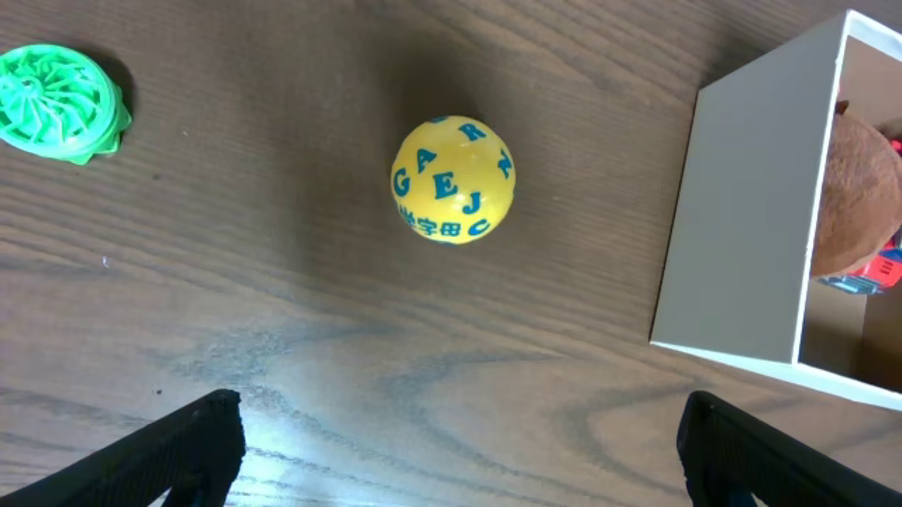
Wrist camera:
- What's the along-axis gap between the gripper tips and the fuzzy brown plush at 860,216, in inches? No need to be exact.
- About 7 in.
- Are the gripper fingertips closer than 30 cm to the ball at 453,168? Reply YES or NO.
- YES.
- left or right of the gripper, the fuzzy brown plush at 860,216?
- Right.
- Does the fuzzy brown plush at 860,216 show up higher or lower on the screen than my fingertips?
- Higher.
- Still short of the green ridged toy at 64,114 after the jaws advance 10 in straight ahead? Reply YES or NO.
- NO.
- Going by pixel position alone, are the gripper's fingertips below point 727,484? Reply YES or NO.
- NO.
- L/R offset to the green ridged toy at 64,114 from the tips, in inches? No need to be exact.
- 7 in left.
